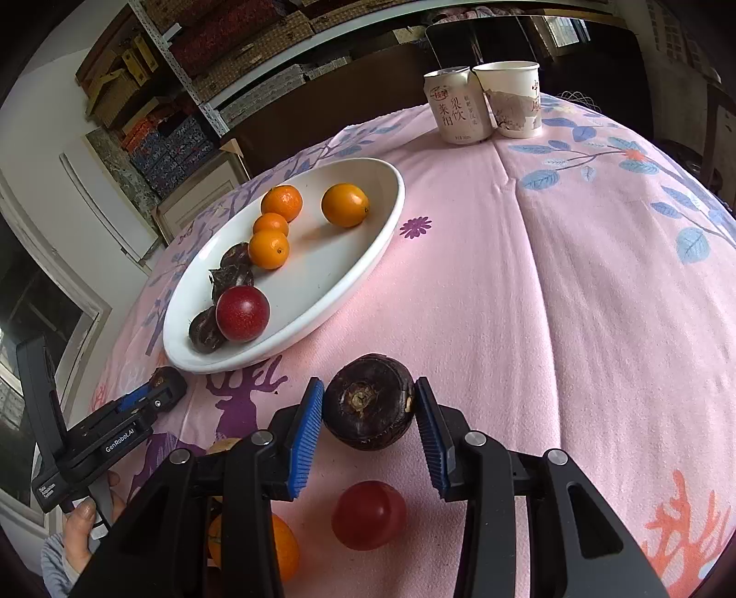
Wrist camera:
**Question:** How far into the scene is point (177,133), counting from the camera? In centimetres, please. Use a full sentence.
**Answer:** Point (177,133) lies at roughly 92.8 centimetres from the camera.

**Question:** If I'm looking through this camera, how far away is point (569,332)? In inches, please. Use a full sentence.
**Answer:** The depth of point (569,332) is 4.4 inches.

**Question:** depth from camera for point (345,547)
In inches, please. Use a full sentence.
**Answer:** The distance between the lens and point (345,547) is 3.8 inches.

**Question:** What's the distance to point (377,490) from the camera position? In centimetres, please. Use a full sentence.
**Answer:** Point (377,490) is at a depth of 9.3 centimetres.

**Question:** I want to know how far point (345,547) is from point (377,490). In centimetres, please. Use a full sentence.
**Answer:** Point (377,490) lies at a distance from point (345,547) of about 4.2 centimetres.

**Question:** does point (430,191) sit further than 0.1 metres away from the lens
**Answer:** Yes

